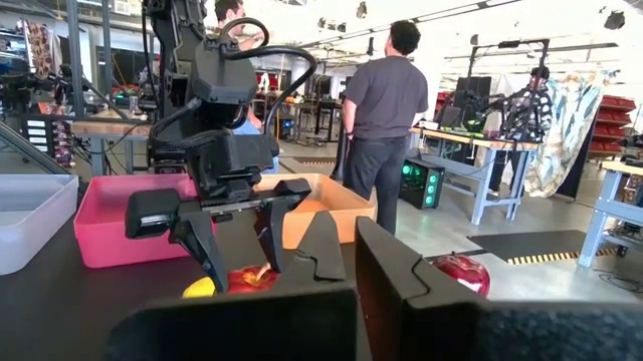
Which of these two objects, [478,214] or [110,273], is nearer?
[110,273]

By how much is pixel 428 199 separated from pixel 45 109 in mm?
3469

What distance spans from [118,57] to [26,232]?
173.23 inches

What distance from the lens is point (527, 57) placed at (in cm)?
407.7

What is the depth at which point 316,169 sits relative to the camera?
14.259 ft

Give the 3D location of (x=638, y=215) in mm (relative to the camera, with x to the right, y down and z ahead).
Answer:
(2303, 260, 2339)

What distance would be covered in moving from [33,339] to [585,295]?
2.843m

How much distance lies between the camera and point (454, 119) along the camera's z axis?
3624mm

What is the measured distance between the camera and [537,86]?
3.415 metres

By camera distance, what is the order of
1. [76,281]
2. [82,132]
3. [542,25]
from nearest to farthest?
[76,281] < [82,132] < [542,25]

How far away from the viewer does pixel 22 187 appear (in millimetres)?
594

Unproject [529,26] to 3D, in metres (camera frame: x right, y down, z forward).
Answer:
(2.884, -2.098, 4.434)

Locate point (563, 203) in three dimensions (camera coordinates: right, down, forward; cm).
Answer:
(332.9, 32.6, 442.3)

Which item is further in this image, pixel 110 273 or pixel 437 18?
pixel 437 18

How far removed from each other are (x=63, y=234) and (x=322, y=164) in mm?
4084

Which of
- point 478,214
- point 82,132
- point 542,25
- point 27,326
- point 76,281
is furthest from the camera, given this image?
point 542,25

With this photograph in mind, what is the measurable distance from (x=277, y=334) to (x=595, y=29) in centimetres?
591.7

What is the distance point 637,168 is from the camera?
7.570 feet

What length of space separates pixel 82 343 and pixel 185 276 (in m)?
0.141

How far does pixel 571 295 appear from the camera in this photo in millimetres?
2154

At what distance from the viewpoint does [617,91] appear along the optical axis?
415.5 centimetres

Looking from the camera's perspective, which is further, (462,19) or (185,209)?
(462,19)

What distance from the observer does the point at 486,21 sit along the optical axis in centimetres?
455.7
